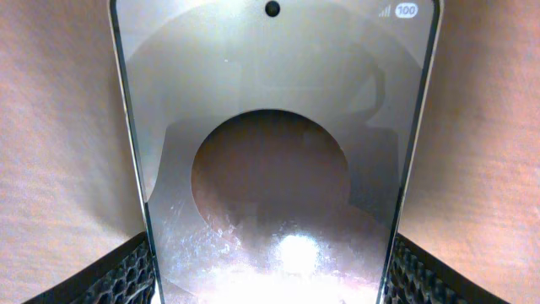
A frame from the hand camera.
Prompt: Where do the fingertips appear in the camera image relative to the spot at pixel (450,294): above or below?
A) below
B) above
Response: B)

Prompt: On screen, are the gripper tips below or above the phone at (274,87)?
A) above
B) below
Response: B)

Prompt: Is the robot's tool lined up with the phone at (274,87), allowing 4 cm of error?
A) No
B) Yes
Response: A)

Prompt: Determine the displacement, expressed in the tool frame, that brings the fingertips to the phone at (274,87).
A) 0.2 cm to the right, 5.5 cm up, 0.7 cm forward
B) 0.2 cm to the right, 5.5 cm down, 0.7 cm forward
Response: A)

